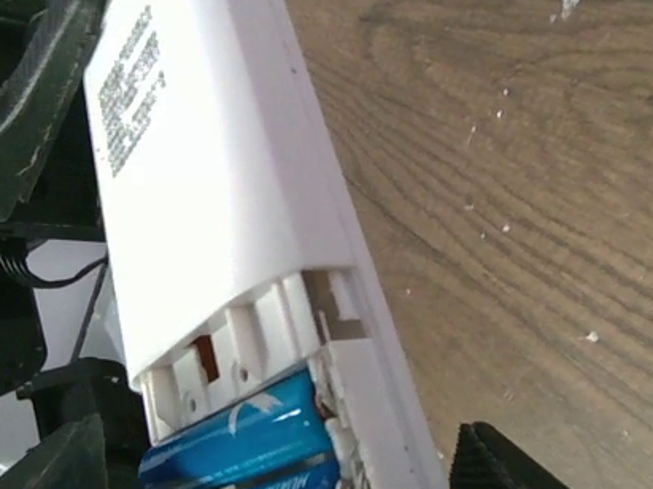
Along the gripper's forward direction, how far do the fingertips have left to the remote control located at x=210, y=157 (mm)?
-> 13 millimeters
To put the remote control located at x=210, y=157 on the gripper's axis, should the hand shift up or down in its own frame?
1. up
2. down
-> 1
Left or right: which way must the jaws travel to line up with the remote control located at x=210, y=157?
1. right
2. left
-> 2
